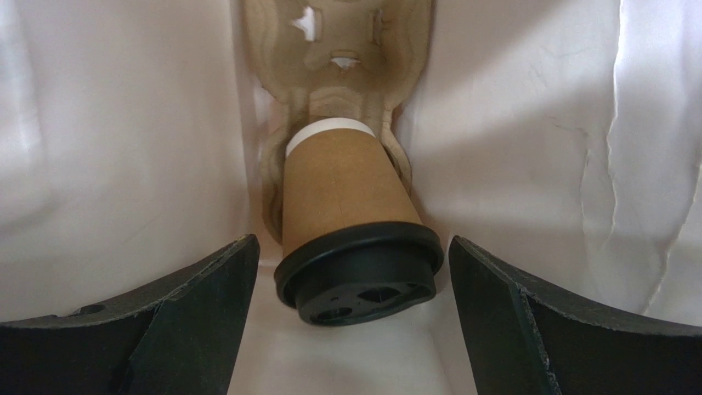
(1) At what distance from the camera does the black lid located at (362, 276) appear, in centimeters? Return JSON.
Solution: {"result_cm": 12}
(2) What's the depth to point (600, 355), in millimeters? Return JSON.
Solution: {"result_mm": 58}
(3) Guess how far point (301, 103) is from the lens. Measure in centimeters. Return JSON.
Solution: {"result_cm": 18}
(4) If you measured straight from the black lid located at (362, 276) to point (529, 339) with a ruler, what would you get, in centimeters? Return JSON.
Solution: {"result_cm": 5}
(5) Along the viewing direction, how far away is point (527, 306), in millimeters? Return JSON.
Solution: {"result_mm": 83}
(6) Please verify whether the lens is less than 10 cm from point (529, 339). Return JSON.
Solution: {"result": true}
